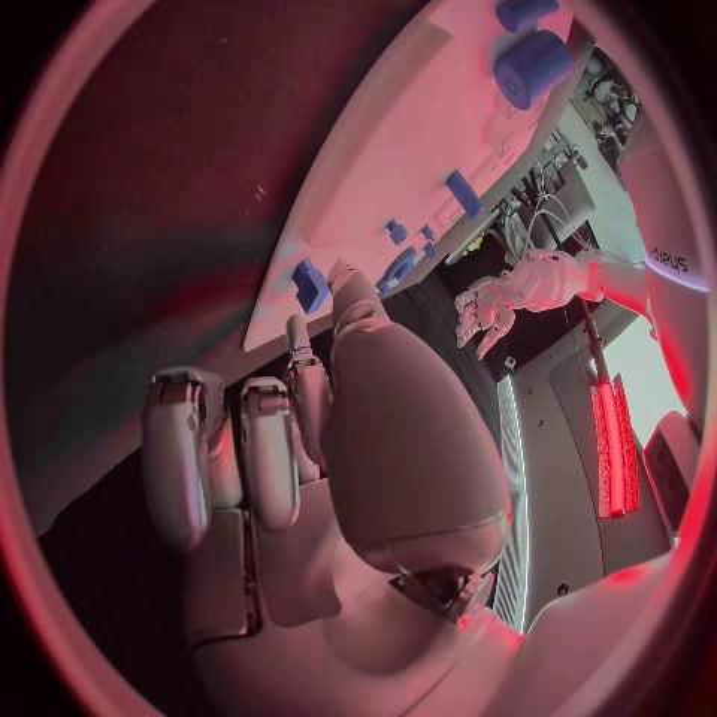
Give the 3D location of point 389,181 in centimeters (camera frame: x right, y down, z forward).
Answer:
(2.0, -8.0, 9.7)

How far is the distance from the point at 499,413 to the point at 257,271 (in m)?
2.690

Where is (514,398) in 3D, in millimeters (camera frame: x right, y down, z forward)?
(1955, 387, 1969)

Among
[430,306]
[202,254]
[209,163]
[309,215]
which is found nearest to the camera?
[209,163]

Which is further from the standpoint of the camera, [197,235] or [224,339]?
[224,339]

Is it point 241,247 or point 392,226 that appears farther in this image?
point 392,226

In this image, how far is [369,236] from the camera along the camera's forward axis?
14.2 cm

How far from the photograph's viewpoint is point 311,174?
0.081 m

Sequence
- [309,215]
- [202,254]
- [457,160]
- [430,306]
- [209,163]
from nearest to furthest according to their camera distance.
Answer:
[209,163]
[202,254]
[309,215]
[457,160]
[430,306]

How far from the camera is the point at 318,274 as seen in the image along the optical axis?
13.4cm

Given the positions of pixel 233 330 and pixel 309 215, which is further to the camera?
pixel 233 330

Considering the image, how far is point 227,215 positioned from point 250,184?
15mm

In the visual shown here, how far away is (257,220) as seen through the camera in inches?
3.29

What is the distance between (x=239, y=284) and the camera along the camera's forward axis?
11.0cm

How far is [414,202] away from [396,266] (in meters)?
0.146

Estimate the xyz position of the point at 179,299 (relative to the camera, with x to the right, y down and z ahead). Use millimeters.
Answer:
(-87, -24, 77)

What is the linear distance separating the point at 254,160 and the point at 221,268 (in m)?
0.049

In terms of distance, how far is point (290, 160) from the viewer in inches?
2.73

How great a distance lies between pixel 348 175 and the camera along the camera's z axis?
0.075m

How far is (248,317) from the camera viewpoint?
145 mm

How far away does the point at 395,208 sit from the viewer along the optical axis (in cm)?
12.9

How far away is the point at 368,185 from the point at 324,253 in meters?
0.060

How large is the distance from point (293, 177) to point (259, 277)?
59mm
